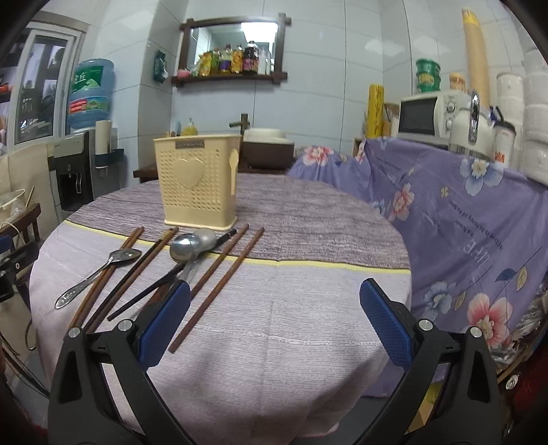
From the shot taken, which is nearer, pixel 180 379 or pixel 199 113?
pixel 180 379

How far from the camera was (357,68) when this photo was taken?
3.617ft

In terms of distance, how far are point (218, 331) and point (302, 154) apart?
2.966ft

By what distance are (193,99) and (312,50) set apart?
880 mm

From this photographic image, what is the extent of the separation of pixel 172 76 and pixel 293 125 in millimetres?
936

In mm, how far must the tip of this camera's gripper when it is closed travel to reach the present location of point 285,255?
155

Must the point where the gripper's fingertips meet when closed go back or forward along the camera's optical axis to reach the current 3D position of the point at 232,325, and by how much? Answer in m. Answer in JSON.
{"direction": "forward", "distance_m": 0.040}

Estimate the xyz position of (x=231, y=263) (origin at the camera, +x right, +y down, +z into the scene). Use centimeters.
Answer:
(-5.6, 5.4, 26.3)

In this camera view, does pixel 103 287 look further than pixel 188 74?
No

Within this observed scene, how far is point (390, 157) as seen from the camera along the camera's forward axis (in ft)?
2.825

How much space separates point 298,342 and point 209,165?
0.266 meters

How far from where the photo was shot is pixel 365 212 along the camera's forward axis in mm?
459

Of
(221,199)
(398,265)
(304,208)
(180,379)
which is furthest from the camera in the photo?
(304,208)

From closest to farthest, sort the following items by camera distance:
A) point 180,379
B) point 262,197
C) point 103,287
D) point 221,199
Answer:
point 180,379 → point 103,287 → point 221,199 → point 262,197

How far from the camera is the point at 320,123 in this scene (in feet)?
4.177

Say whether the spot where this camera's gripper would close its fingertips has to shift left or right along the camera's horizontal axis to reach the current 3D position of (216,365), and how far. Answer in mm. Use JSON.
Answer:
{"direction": "left", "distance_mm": 46}

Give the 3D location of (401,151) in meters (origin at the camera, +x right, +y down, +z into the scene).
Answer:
(0.559, -0.306, 0.776)

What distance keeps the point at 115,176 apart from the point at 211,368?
1231 mm

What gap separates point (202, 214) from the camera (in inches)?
13.37

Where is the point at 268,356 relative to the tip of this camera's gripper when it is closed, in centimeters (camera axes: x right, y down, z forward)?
(-0.6, 7.0, 1.2)

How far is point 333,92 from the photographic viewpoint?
1185 millimetres

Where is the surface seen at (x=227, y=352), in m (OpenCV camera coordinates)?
(-0.038, 0.104, 0.141)

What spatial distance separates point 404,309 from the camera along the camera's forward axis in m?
0.075

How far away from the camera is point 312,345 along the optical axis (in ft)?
0.503

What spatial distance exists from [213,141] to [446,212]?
25.21 inches

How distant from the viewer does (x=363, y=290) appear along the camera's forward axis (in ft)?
0.346

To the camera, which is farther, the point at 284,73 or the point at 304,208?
the point at 284,73
